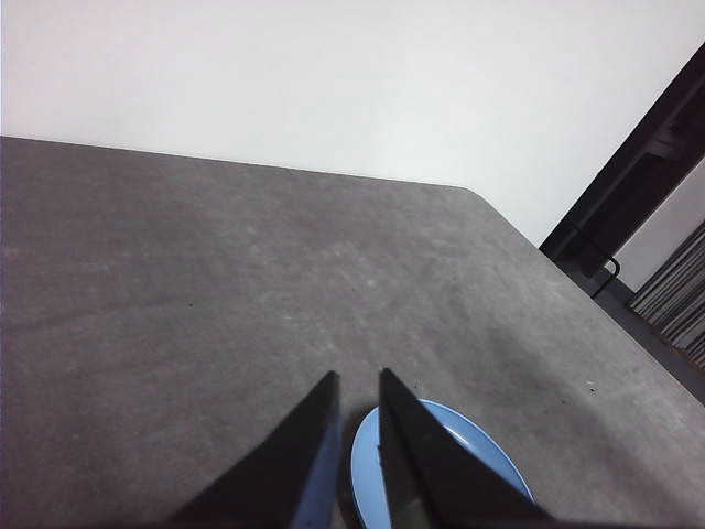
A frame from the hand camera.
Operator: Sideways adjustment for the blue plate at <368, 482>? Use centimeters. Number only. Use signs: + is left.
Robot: -0.6
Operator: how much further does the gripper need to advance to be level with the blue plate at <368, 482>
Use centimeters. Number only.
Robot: 23.9
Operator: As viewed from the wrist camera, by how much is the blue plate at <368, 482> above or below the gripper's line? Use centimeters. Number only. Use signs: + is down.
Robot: +26.0
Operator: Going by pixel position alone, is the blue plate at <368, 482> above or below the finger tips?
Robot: below
